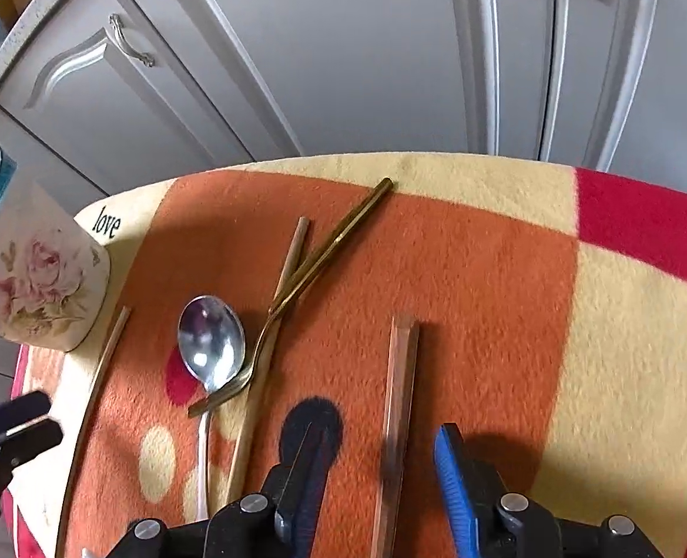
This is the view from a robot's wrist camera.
point (x=230, y=191) camera depth:
0.217m.
3D distance between point (x=633, y=205) and point (x=677, y=276):
0.041m.
point (x=677, y=276) z-depth:
0.112m.
Distance (point (x=230, y=191), point (x=498, y=52)):
0.316m.
closer to viewer point (x=633, y=205) vs point (x=498, y=52):
Point (x=633, y=205).
